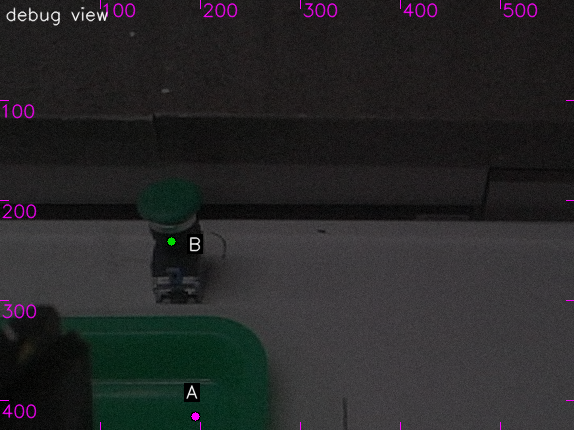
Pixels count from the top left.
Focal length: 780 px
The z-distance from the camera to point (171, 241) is 47.6 cm.
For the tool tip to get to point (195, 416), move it 7.2 cm to the left, 22.5 cm down and 25.6 cm forward.
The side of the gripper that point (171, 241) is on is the left.
